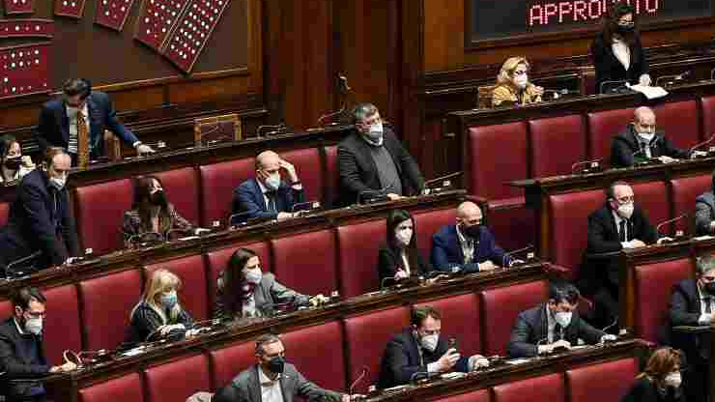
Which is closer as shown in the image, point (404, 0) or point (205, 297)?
point (205, 297)

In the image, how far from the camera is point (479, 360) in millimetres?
15527

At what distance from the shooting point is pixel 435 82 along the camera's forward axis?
67.4 ft

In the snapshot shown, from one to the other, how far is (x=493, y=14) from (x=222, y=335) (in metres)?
5.86

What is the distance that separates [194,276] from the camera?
1623 cm

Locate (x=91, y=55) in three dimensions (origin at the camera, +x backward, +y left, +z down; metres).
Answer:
(-18.74, 1.03, -0.57)

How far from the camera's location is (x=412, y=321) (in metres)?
15.9

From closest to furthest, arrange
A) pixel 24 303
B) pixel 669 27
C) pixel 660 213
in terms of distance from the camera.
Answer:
pixel 24 303 < pixel 660 213 < pixel 669 27

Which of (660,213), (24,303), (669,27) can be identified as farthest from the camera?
(669,27)

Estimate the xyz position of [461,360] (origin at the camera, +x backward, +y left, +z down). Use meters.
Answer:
(-15.93, -0.34, 0.53)

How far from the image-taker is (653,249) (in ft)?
55.9

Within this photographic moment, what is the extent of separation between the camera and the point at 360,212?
56.4 ft

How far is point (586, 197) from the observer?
58.7 feet

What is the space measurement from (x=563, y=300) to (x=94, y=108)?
236 cm

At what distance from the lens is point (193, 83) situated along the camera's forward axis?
19.4 m

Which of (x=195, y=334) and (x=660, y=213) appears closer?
(x=195, y=334)

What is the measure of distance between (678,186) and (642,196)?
8.6 inches

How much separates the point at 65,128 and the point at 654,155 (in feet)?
8.41

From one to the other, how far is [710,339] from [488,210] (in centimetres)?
194

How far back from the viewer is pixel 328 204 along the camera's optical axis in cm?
1822

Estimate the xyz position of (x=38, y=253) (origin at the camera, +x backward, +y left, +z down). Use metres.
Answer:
(-16.12, 1.07, 0.18)

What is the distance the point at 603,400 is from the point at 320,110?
479 centimetres

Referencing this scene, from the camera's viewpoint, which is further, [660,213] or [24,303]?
[660,213]
